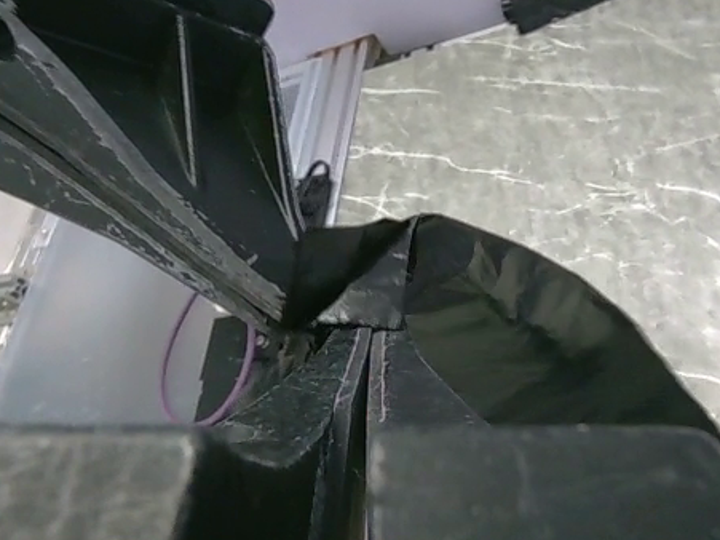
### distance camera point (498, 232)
around 525 millimeters

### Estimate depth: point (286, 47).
around 782 millimeters

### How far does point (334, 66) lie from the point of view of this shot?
around 749 millimeters

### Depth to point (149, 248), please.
around 131 millimeters

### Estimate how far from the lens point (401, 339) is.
around 118 millimeters

